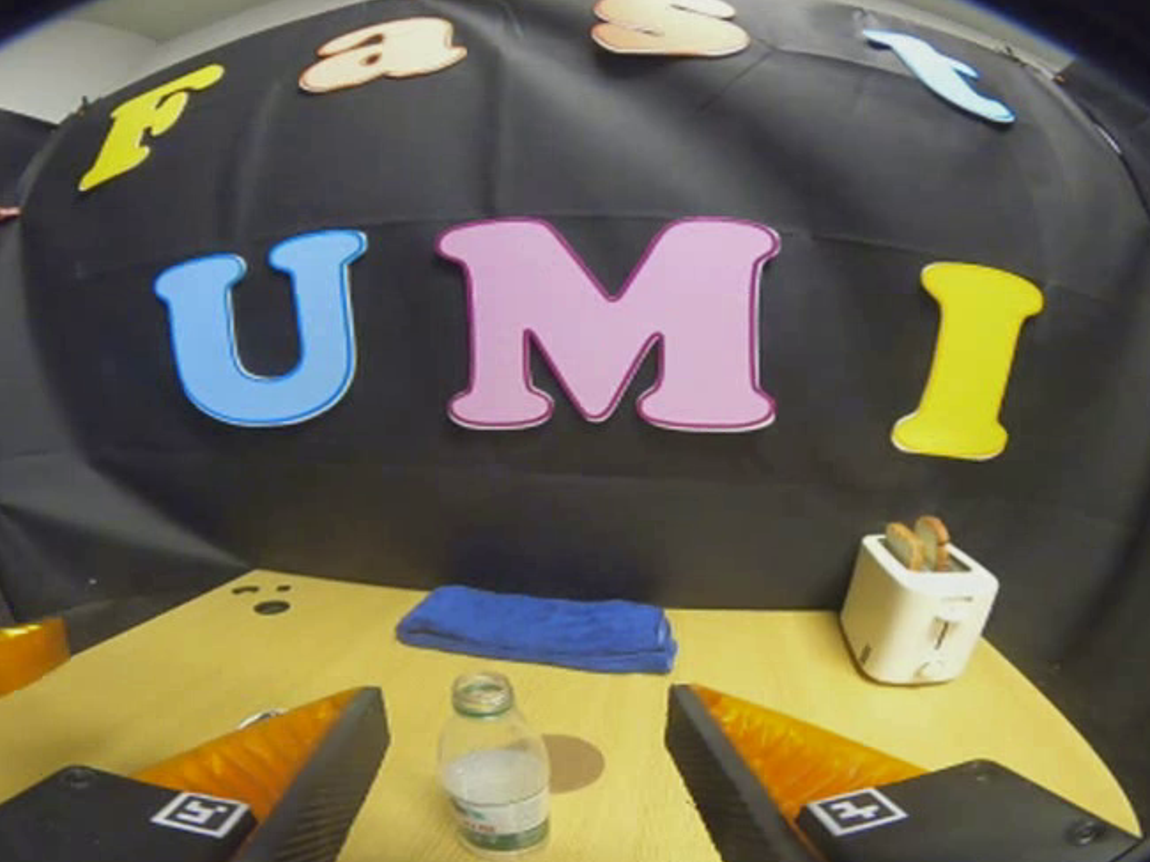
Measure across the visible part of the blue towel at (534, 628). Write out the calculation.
True size ≈ 32.5 cm
Edges: (405, 617), (675, 642)
Size in the image = √((675 - 405)² + (642 - 617)²) = 271 px
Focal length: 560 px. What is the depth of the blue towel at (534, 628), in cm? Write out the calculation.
Distance from the camera = focal length × true size / size in the image = 560 × 32.5 / 271 = 67.2 cm
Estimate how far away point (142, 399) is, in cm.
69.2
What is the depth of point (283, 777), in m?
0.093
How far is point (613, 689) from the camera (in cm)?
55.7
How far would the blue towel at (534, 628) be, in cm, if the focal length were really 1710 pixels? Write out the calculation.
Distance from the camera = focal length × true size / size in the image = 1710 × 32.5 / 271 = 205.1 cm
